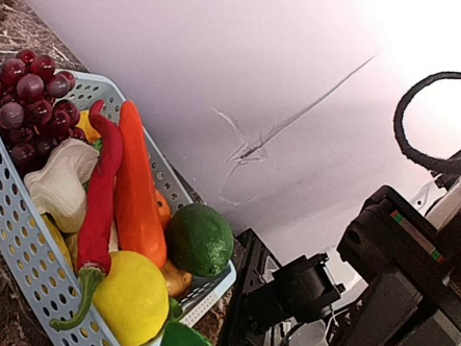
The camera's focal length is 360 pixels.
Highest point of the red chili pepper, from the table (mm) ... 110
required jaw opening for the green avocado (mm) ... 71
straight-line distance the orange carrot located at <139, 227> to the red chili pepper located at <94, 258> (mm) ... 82
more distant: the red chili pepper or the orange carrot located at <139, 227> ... orange carrot
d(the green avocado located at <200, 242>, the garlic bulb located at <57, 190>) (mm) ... 145
